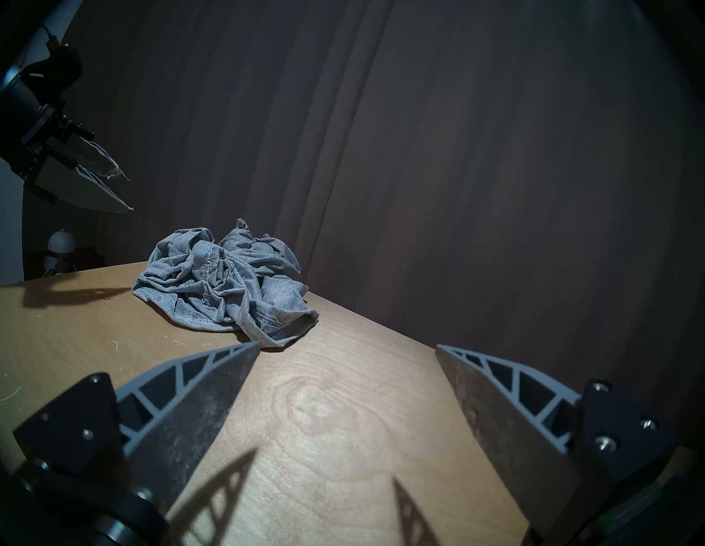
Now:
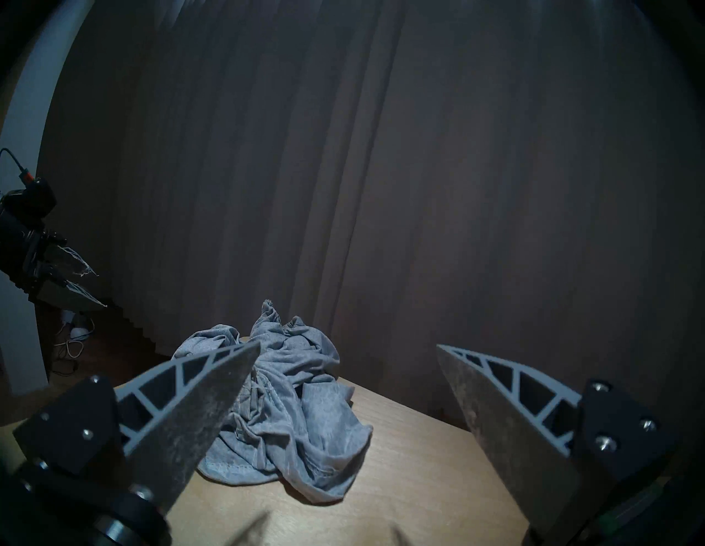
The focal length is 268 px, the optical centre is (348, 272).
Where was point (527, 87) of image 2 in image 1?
[508, 63]
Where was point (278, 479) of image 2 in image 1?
[232, 330]
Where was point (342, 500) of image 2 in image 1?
[285, 349]
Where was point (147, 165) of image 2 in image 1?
[137, 115]
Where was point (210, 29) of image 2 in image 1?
out of view
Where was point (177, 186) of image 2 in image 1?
[165, 135]
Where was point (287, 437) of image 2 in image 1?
[242, 294]
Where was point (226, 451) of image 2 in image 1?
[192, 310]
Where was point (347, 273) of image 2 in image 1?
[324, 225]
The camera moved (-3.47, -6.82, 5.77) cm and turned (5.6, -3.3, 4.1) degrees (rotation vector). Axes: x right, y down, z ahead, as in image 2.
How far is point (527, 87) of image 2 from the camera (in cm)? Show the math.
In image 1: (508, 63)
Lens distortion: too large to triangulate
Depth: about 65.3 cm
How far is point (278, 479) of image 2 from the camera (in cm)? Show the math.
In image 1: (232, 330)
Lens distortion: too large to triangulate
Depth: about 18.0 cm
